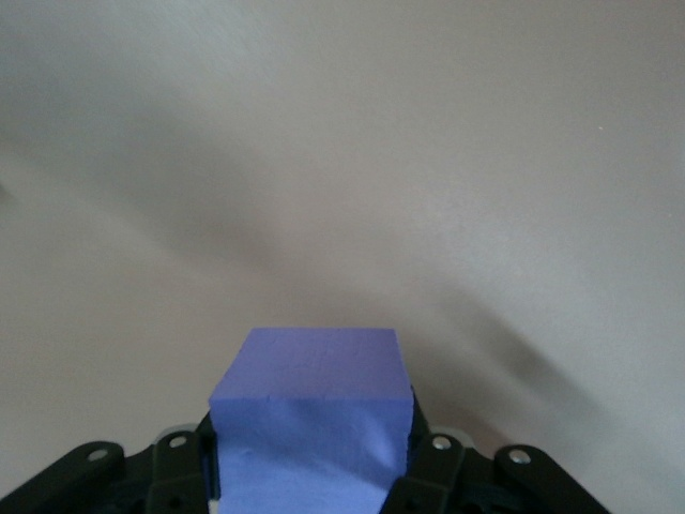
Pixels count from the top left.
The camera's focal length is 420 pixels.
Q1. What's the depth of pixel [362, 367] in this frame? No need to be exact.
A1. Roughly 126 millimetres.

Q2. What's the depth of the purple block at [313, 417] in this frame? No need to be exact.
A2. Roughly 110 millimetres.

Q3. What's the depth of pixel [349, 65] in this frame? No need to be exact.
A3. Roughly 302 millimetres.

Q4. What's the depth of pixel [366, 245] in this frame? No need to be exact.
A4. Roughly 339 millimetres.

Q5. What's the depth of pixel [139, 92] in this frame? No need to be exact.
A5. Roughly 299 millimetres.

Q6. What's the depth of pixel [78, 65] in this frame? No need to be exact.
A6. Roughly 292 millimetres.

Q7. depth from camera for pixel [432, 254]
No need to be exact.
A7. Roughly 344 millimetres.

